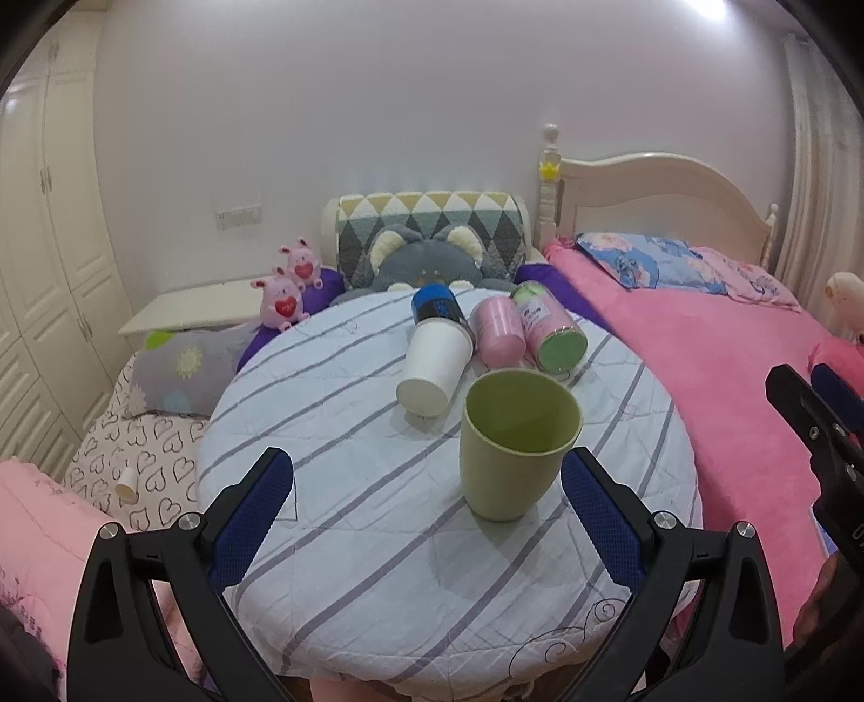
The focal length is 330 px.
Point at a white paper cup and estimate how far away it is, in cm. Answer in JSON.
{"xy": [442, 347], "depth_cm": 33.9}
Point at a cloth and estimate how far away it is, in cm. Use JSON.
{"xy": [376, 576], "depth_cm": 19.7}
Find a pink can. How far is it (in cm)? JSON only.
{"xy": [496, 323], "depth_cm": 38.1}
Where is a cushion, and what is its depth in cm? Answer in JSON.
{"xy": [493, 215], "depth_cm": 109.7}
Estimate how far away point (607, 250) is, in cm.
106.8
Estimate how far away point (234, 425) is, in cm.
31.9
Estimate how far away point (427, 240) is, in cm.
102.3
